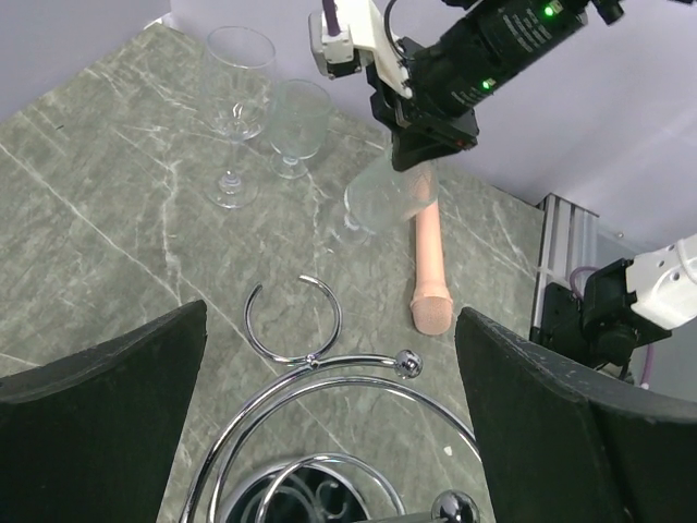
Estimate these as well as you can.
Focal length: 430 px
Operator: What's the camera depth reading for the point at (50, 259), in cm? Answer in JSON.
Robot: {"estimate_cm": 43.7}
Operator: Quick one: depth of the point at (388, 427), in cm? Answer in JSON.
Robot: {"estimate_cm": 43.9}
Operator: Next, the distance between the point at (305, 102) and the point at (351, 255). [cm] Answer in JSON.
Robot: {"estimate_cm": 19.4}
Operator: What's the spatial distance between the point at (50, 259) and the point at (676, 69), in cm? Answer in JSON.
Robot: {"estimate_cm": 76.5}
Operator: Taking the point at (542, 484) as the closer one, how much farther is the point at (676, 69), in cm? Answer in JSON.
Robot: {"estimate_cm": 44.7}
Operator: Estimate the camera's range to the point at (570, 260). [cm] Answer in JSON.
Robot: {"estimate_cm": 64.2}
